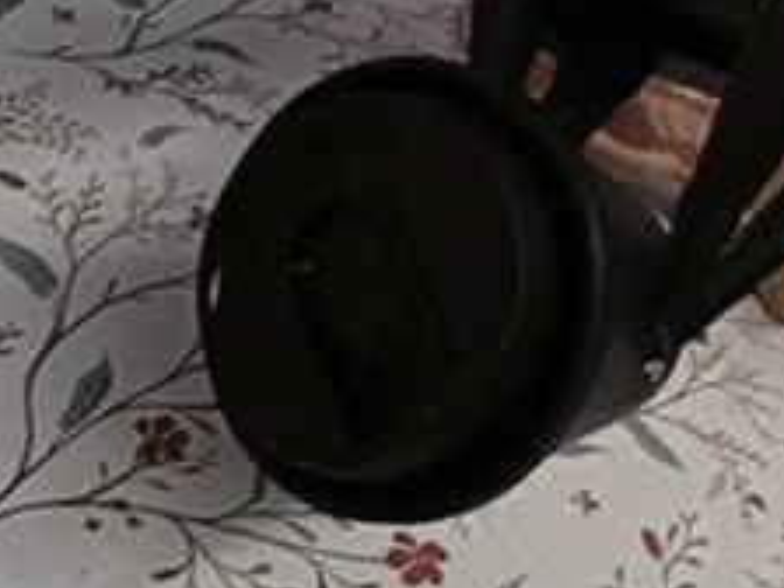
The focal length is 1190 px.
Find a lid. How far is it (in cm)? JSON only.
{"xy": [404, 253], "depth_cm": 21.6}
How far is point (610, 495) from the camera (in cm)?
34.8
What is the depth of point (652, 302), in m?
0.247
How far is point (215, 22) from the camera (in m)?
0.451
